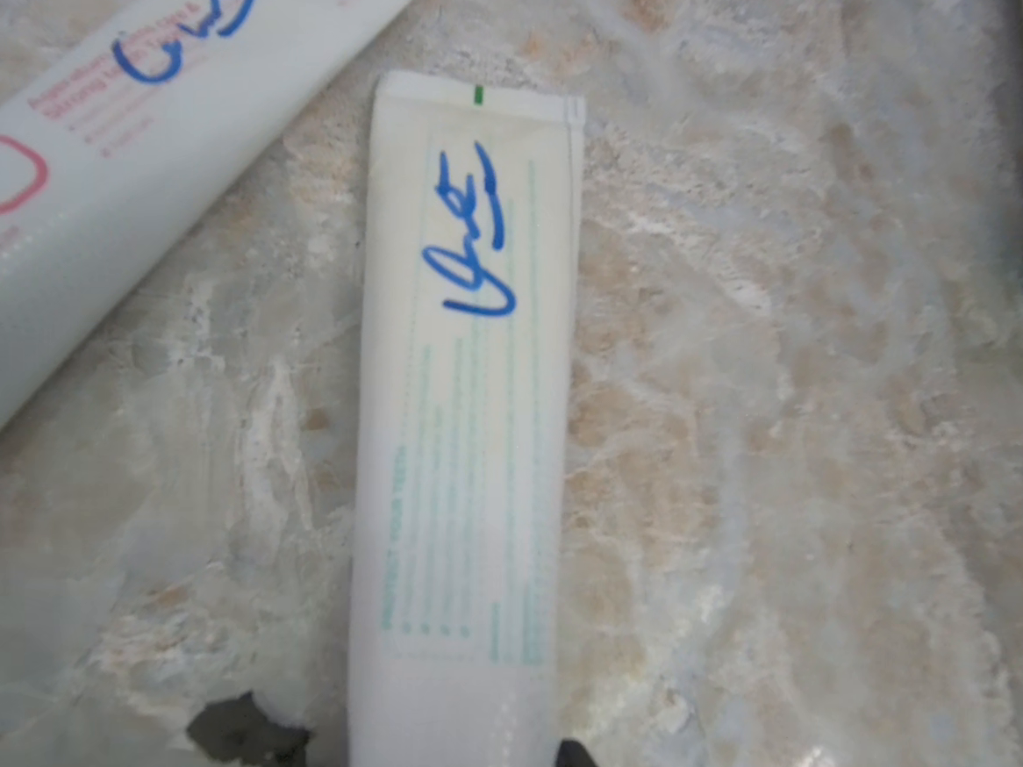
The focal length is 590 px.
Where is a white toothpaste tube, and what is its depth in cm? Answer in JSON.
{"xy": [460, 440], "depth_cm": 9.7}
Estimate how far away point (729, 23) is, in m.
0.153
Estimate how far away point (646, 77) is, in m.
0.145
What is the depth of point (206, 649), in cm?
10.0
